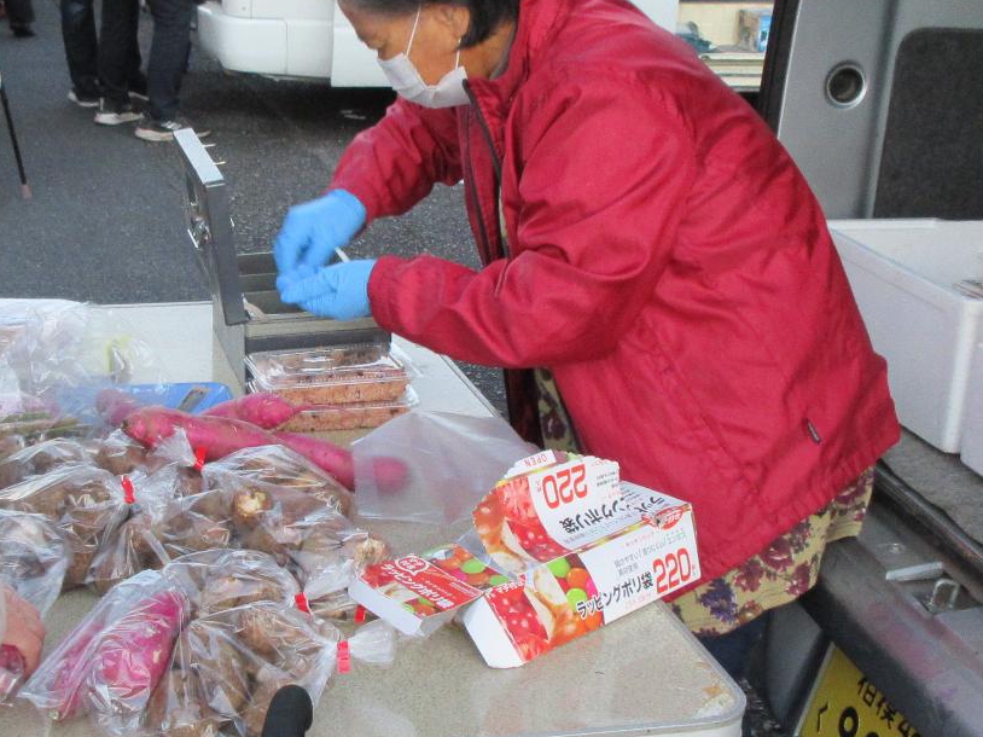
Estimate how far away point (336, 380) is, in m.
2.307
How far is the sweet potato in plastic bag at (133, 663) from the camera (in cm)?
156.6
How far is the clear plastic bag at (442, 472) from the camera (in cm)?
213.5
